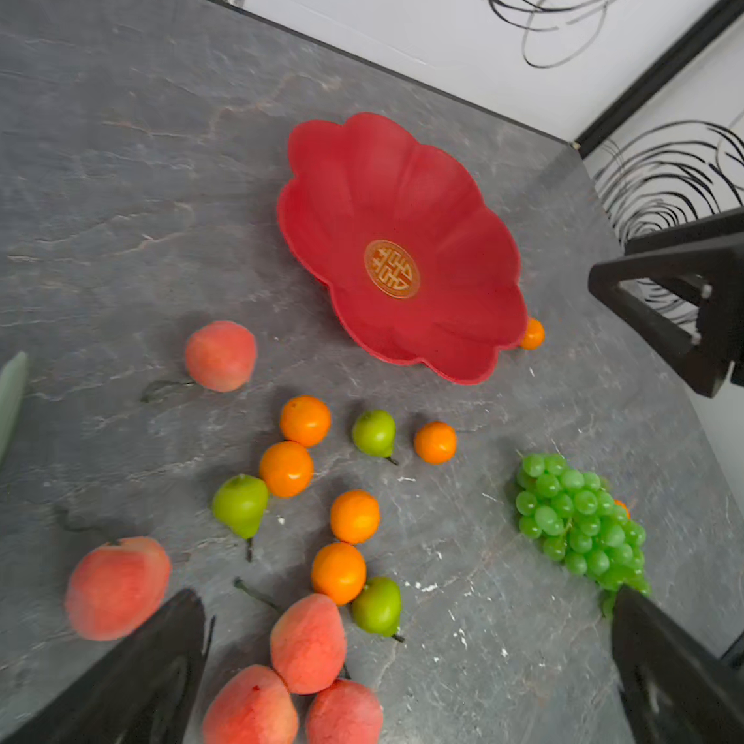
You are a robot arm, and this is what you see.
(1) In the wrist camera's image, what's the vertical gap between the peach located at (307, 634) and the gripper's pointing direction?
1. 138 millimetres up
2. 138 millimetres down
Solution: 2
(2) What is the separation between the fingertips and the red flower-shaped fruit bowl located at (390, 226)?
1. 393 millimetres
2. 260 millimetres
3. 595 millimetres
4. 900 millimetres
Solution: 1
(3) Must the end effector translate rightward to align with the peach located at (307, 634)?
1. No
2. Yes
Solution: 1
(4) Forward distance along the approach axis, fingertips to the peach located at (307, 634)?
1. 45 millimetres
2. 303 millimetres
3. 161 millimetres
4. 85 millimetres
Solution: 4
